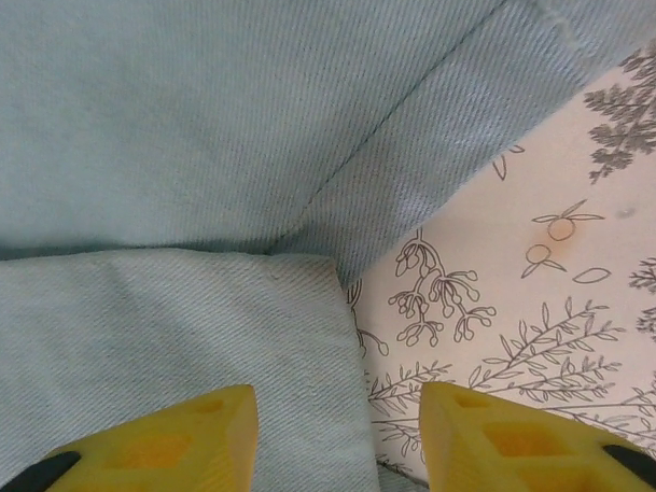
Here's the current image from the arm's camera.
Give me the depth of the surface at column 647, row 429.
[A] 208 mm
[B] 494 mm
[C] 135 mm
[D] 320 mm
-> C
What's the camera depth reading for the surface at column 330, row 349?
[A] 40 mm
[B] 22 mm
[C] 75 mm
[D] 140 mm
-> D
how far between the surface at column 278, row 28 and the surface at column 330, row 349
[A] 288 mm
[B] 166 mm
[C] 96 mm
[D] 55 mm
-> C
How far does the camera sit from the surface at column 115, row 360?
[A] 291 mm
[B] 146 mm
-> B
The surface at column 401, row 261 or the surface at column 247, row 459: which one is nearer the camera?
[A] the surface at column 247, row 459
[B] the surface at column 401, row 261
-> A
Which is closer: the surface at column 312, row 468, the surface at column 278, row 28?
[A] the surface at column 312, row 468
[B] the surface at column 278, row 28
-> B
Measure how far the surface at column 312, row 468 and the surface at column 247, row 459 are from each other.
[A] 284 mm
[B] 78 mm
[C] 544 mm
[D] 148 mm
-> B
